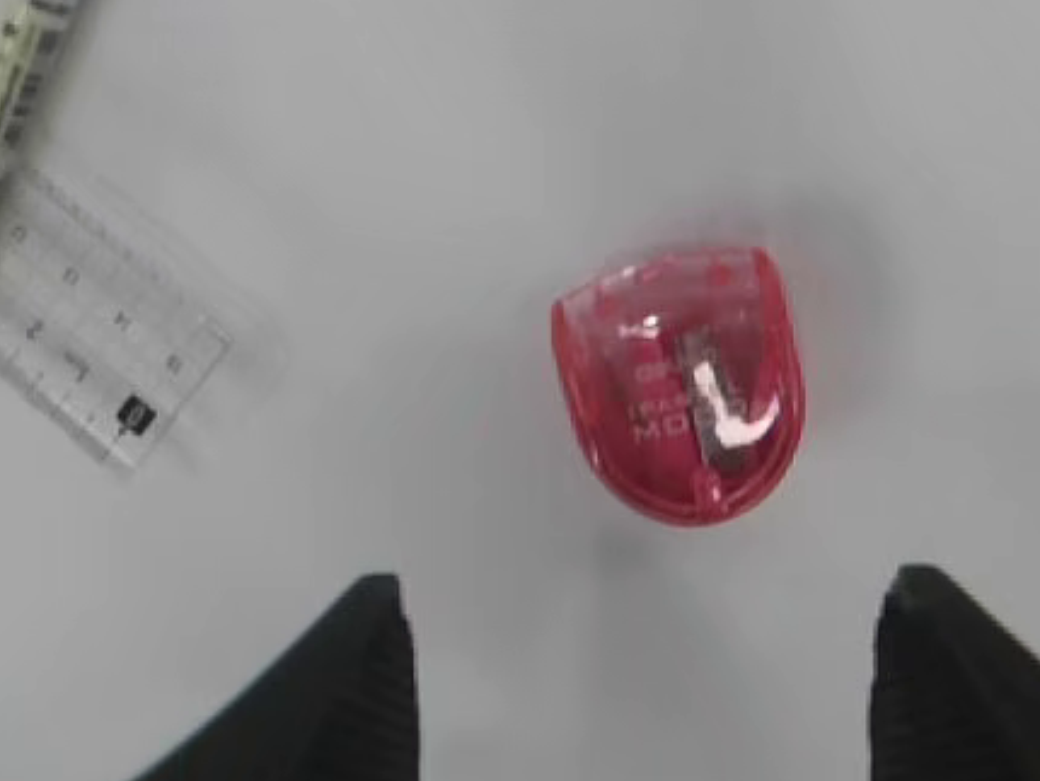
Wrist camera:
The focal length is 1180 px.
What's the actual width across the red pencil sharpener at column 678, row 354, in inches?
1.4 in
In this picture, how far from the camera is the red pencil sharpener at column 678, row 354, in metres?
0.180 m
